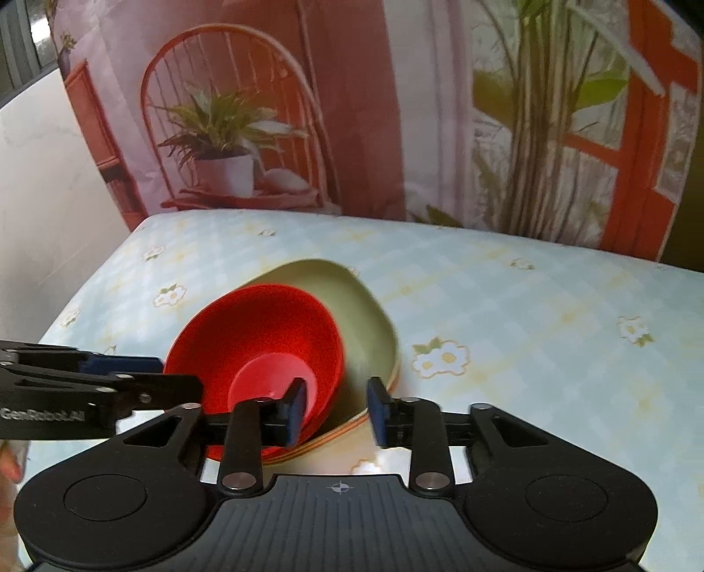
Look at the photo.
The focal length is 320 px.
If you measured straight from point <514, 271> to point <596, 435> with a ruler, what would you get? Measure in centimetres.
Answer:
18.4
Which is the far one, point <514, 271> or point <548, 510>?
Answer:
point <514, 271>
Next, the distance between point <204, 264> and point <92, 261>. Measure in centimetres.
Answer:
89.2
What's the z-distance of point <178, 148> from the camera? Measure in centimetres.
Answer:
55.1
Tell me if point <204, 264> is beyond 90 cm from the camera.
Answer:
Nope
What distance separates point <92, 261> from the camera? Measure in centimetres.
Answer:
93.6
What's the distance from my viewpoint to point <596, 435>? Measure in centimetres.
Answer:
17.0
